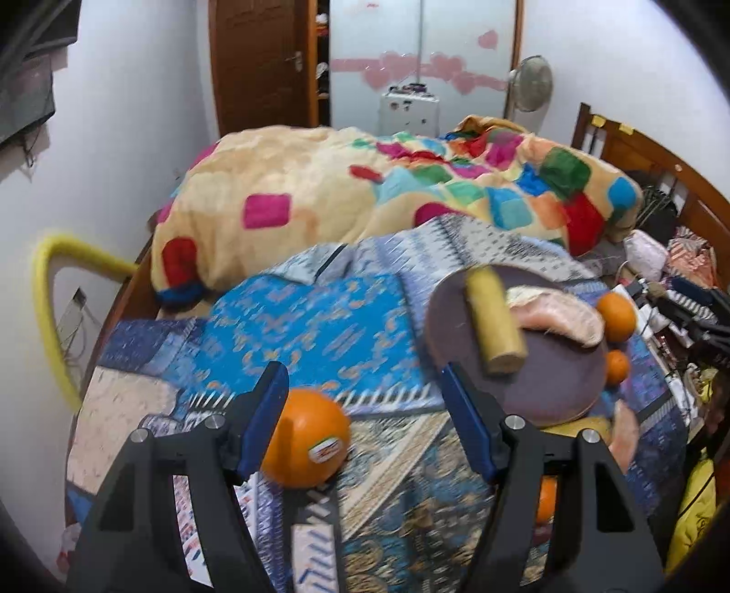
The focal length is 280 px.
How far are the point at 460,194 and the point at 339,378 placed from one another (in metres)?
0.486

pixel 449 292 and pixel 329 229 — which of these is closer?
pixel 449 292

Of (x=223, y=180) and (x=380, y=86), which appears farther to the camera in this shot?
(x=380, y=86)

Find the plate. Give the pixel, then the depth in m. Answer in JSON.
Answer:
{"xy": [543, 387], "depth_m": 0.198}

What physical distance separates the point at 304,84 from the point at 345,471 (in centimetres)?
258.1

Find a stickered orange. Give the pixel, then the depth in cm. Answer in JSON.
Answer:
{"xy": [303, 438], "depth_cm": 13.0}

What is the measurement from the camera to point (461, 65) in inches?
55.81

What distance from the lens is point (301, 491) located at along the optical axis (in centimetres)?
15.2

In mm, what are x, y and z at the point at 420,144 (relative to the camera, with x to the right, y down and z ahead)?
(199, -543, 903)

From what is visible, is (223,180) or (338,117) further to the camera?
(338,117)

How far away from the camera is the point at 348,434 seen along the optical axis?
15.1 cm

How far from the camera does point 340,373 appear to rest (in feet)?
0.735

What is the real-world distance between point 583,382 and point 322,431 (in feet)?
0.744

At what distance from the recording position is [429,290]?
11.48 inches

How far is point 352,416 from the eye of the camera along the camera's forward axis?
0.196 m

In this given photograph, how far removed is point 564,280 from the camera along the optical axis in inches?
11.91

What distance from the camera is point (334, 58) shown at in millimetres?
1366

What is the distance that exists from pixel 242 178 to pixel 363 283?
41.2cm

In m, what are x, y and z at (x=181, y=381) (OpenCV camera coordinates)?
(-0.269, 0.127, 0.330)
